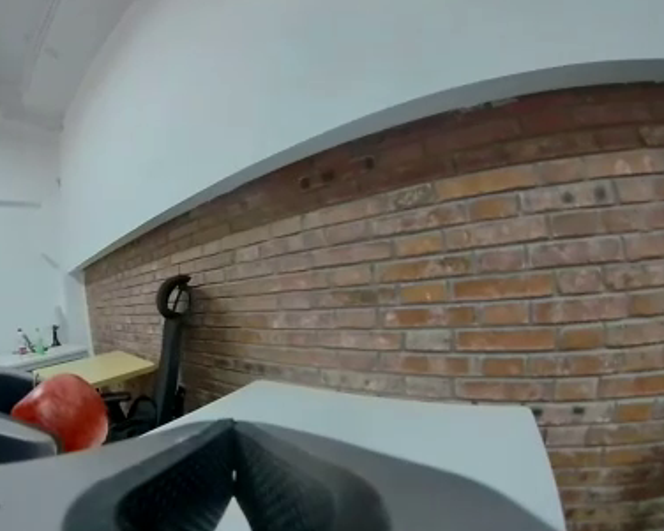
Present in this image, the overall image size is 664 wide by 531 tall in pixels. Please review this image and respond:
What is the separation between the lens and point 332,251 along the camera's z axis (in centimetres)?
74.6

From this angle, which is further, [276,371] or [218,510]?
[276,371]

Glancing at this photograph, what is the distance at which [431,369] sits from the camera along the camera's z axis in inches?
25.08

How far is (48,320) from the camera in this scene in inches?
51.65

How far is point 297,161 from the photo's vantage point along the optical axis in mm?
784

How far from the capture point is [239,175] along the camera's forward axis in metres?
0.74

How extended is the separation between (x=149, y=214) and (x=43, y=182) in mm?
1823

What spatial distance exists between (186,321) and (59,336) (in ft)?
5.17

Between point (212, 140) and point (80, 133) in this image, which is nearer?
point (212, 140)

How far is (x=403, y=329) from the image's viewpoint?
0.67 m

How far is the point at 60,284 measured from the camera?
145.3 centimetres

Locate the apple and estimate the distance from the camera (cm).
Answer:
(60, 411), 10.6 cm

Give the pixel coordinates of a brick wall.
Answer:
(571, 284)

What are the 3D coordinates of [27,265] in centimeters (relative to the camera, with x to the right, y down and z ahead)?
(-230.7, -7.9, 123.0)

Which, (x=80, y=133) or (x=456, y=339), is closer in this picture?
(x=456, y=339)

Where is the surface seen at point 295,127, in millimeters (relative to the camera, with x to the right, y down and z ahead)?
(-75, -338, 629)

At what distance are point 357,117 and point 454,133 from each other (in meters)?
0.24

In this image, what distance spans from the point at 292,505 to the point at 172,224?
1.22 meters

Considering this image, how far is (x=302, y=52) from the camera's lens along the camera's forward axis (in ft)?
2.01
